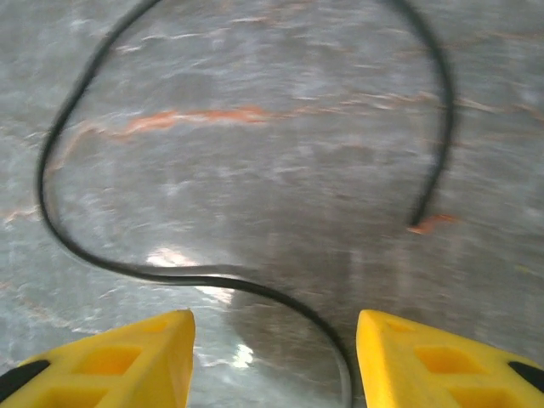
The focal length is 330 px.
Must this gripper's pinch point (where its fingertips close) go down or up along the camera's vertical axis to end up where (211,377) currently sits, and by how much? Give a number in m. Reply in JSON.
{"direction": "down", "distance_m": 0.026}

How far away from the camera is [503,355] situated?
6.6 centimetres

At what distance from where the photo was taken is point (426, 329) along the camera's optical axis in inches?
3.03

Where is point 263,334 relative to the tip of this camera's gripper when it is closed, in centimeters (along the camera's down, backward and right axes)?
(0.9, -1.6, -0.4)

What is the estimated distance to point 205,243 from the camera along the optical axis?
0.115 m

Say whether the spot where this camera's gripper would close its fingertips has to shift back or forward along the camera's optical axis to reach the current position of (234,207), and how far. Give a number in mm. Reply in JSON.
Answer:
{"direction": "forward", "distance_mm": 19}

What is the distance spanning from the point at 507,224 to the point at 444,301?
0.027 meters

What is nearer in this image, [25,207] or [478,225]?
[478,225]

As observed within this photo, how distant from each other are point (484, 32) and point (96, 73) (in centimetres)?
13.3

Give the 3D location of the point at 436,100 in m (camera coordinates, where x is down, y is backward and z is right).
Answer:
(-0.029, -0.095, 0.046)

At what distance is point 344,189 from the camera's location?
102mm

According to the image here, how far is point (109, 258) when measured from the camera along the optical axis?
0.416 feet

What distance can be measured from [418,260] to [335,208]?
28mm

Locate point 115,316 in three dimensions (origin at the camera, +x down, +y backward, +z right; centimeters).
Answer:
(4.4, -12.6, -6.1)

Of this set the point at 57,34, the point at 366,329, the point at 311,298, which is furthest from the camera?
the point at 57,34

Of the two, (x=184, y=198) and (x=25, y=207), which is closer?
(x=184, y=198)

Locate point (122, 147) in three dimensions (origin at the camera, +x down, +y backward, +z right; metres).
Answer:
(-0.020, -0.125, -0.058)

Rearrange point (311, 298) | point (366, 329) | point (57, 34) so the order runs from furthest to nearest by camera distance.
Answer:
1. point (57, 34)
2. point (311, 298)
3. point (366, 329)

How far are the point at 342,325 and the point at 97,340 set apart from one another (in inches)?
2.65

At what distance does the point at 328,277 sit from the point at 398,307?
0.022 metres

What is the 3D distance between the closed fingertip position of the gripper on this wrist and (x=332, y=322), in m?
0.020

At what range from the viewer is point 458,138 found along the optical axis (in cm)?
9.3

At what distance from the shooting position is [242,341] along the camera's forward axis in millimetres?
112

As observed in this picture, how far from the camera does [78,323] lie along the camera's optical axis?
0.430 ft

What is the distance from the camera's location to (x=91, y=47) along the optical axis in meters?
0.129

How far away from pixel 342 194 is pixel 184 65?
72mm

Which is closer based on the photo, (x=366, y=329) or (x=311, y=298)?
(x=366, y=329)
